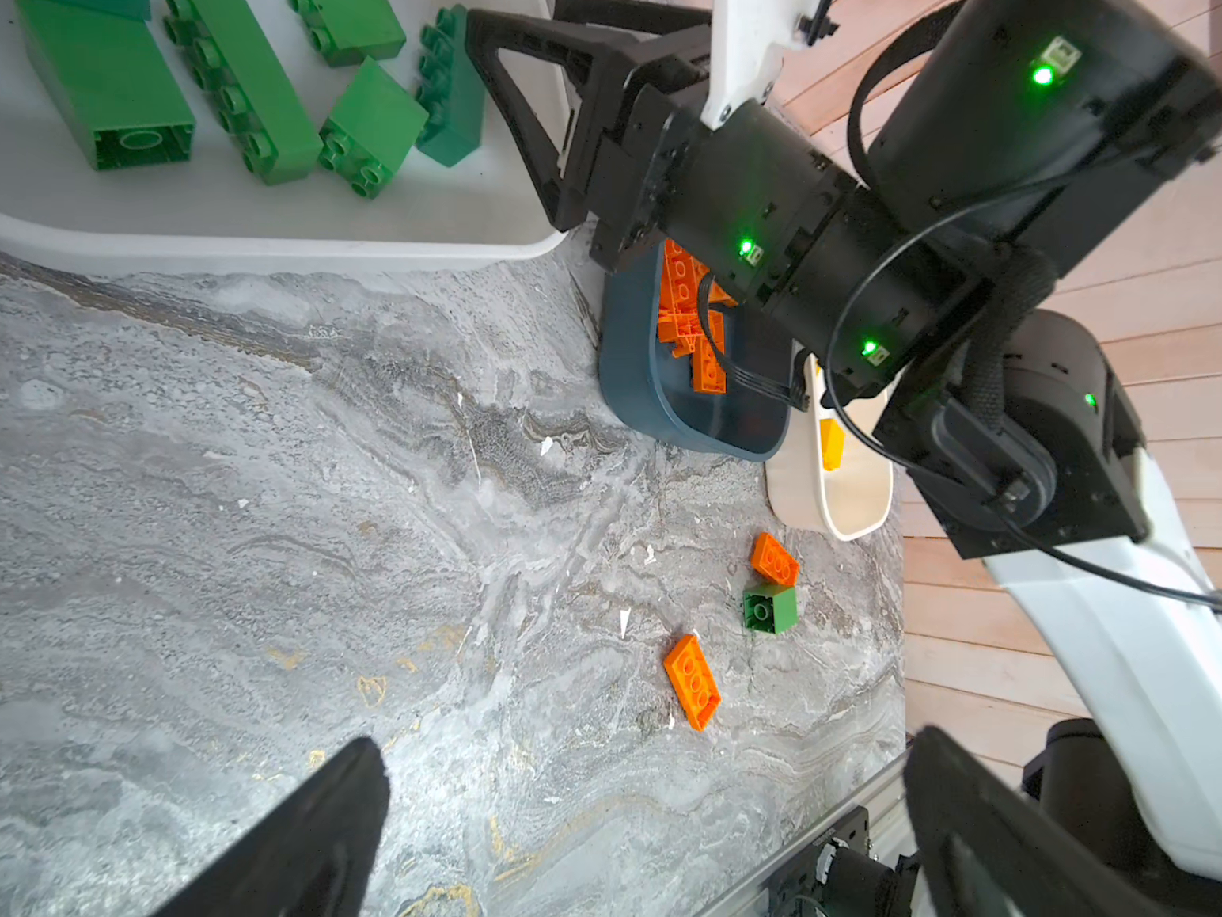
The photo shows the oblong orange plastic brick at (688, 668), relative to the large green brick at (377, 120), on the right.
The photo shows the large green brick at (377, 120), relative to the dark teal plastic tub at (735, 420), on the left.
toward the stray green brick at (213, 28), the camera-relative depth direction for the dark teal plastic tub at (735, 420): closer
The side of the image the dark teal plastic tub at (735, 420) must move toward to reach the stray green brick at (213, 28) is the left.
